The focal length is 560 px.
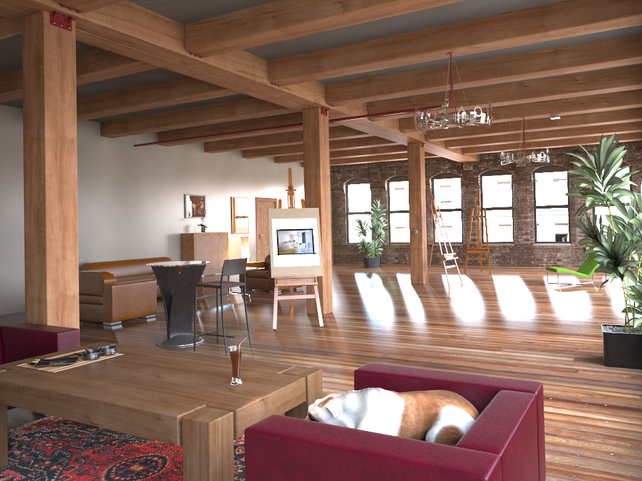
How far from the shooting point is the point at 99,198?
34.8ft

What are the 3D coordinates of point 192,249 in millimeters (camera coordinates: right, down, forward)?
(-2839, 766, 12238)

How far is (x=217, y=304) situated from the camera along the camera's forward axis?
6.29 metres

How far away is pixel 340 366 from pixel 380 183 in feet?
42.3

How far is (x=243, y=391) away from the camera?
2.60 metres

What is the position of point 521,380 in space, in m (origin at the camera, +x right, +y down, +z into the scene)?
(0.91, 0.75, 2.51)

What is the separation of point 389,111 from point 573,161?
7.86m

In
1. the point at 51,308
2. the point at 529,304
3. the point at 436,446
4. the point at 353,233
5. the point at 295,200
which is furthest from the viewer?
the point at 353,233

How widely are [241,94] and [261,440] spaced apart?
24.0 ft

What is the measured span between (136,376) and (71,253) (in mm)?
2073

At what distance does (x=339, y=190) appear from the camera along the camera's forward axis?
60.7 ft

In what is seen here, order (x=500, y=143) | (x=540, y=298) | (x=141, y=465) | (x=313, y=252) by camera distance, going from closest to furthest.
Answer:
(x=141, y=465)
(x=313, y=252)
(x=540, y=298)
(x=500, y=143)

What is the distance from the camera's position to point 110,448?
3311 millimetres

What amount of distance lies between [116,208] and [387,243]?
9214 millimetres

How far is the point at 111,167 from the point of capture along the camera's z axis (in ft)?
35.6

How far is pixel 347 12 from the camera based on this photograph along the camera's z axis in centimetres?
473

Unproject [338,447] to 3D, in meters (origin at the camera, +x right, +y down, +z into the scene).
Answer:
(0.06, 0.76, 1.80)

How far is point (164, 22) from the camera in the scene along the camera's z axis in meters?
5.41

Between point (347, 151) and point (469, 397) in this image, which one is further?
point (347, 151)

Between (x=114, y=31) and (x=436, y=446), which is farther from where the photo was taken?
(x=114, y=31)

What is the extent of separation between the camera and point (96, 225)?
413 inches

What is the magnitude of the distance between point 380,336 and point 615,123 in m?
8.04
